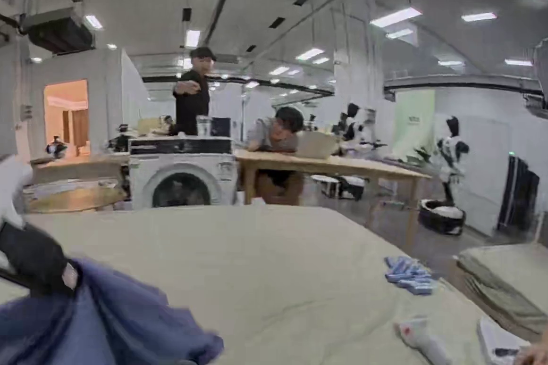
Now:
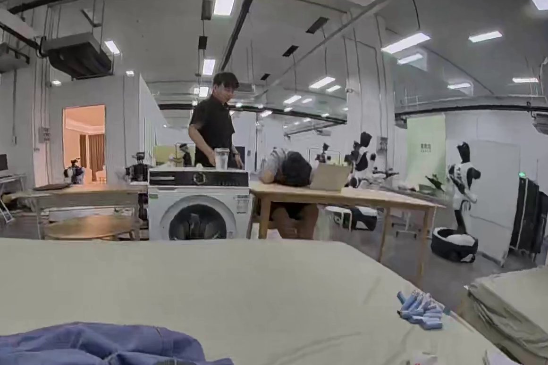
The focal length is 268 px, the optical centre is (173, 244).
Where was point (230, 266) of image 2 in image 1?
[213, 231]
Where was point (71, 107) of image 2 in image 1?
[53, 84]
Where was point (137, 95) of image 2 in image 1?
[119, 69]
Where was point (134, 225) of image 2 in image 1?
[117, 197]
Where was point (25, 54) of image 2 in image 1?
[4, 33]
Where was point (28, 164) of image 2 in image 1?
[10, 143]
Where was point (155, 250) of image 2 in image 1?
[138, 218]
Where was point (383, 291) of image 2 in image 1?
[370, 256]
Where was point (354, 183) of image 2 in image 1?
[341, 152]
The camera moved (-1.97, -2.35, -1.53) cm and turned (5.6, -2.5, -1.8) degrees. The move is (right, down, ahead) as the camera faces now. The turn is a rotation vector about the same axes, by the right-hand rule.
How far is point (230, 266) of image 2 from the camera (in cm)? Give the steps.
Same point in image 1: (213, 231)
Lens distortion: small
With the camera's turn undone = (213, 231) rotated by (-5.6, 2.5, 1.8) degrees = (225, 259)
Disparity in y = 259 - 266 = -7 px, too small to triangulate
Depth ≈ 82.2 cm
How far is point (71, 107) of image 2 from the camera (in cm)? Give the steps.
Same point in image 1: (53, 84)
Lens distortion: too large to triangulate
Depth ≈ 568.3 cm
